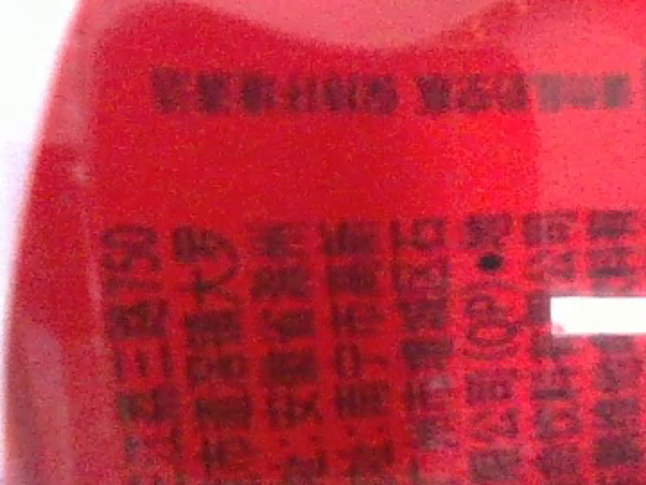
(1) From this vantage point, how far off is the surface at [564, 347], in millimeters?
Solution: 59 mm
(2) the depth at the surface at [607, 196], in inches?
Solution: 2.3 in
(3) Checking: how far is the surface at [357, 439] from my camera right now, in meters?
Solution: 0.057 m
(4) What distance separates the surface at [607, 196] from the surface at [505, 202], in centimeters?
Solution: 0.9 cm
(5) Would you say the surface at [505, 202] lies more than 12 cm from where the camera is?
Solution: no
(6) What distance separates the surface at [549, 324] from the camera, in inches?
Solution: 2.3 in
